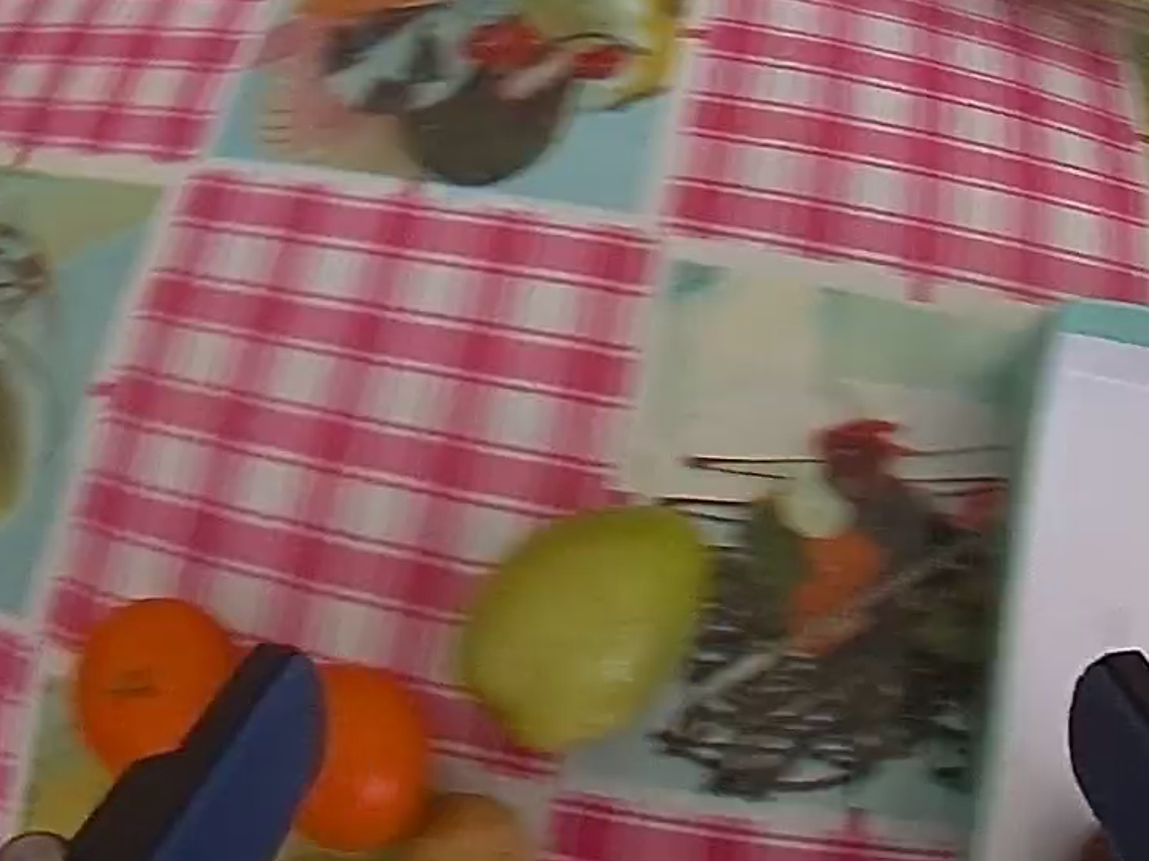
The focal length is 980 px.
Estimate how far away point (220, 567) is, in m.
0.193
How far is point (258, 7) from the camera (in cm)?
24.3
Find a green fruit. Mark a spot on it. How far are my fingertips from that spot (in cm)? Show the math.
Where the fingertips would meet: at (686, 630), depth ≈ 13.1 cm
Green fruit: at (588, 617), depth ≈ 16.3 cm
Forward = object depth - fingertip depth = 16.3 - 13.1 = 3.2 cm
Right of the fingertips ≈ -1.7 cm
Down from the fingertips ≈ 0.7 cm
Total distance = √(forward² + right² + down²) = √(3.2² + (-1.7)² + 0.7²) = 3.7 cm
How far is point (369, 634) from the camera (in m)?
0.191
